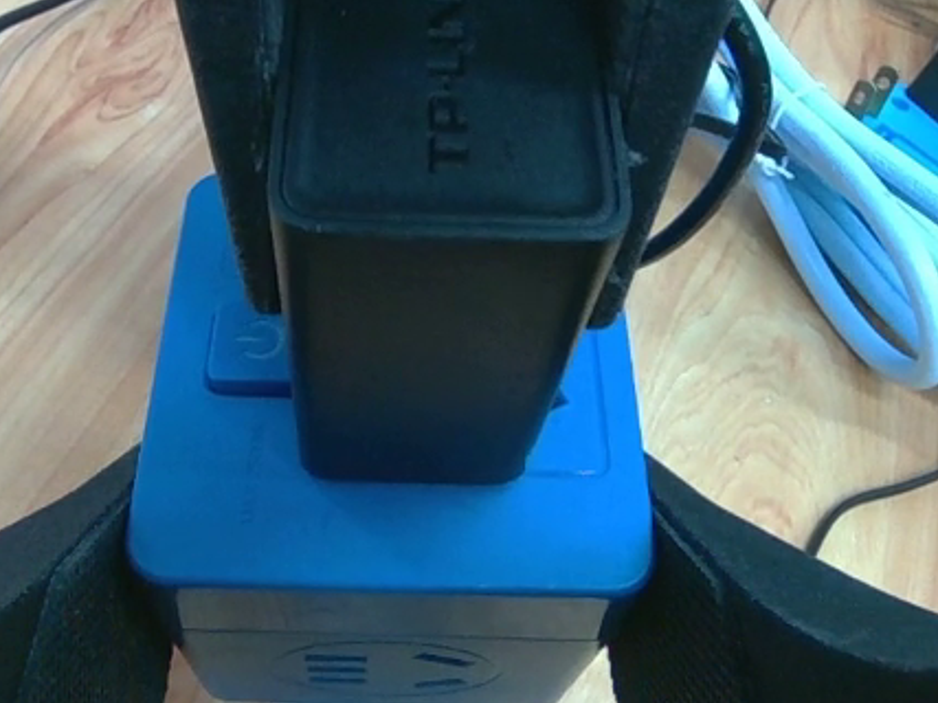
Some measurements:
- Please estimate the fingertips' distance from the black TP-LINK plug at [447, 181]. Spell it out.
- Three inches
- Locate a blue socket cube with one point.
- [398, 521]
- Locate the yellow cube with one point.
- Can't see any yellow cube
